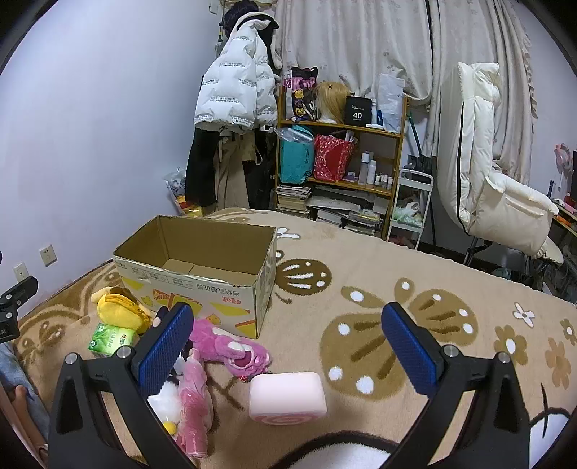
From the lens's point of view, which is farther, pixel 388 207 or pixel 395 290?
pixel 388 207

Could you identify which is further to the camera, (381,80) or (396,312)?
(381,80)

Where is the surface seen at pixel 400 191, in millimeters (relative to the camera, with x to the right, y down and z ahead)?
(621, -261, 1092)

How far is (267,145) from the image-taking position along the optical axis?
1358 mm

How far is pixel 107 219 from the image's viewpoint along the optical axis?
928 millimetres

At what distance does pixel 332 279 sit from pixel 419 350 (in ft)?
1.229

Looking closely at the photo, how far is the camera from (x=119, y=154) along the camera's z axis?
88.8 cm

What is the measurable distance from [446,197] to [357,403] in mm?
873

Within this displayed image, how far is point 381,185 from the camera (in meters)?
1.176

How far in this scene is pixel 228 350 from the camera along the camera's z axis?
0.224 metres

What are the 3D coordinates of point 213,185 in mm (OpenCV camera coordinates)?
(-438, -315, 1241)

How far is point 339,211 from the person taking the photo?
4.189 feet

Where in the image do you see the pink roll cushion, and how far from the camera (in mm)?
[289, 397], 187 mm

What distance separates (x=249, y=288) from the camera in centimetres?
24.8

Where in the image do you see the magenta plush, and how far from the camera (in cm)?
(231, 346), 22.5 cm

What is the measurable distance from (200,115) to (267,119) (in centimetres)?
36.9

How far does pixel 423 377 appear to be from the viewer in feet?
0.194

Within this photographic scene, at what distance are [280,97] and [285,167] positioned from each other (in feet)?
1.375

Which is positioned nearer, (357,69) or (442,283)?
(442,283)
